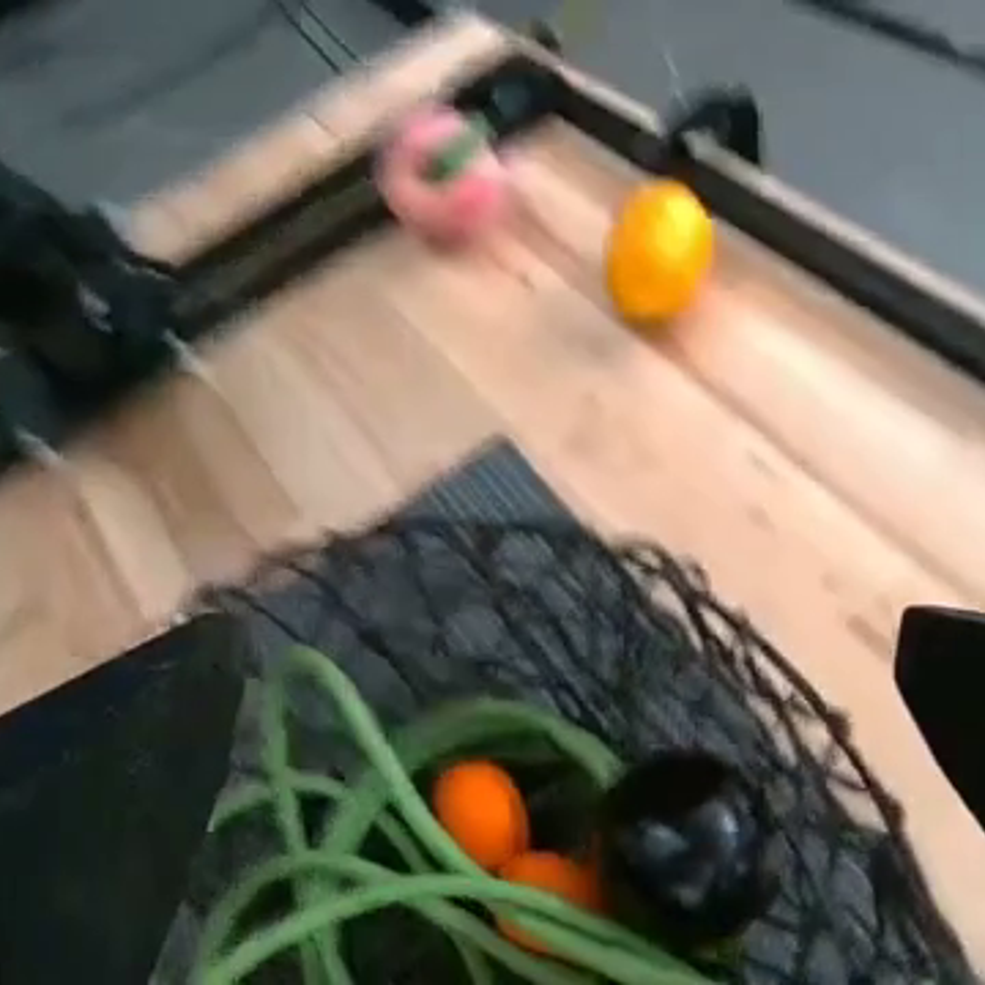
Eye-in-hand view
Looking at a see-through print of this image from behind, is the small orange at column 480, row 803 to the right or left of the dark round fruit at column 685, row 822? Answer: Right.
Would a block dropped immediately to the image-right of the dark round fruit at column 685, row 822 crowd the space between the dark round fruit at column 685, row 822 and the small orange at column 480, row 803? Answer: No.
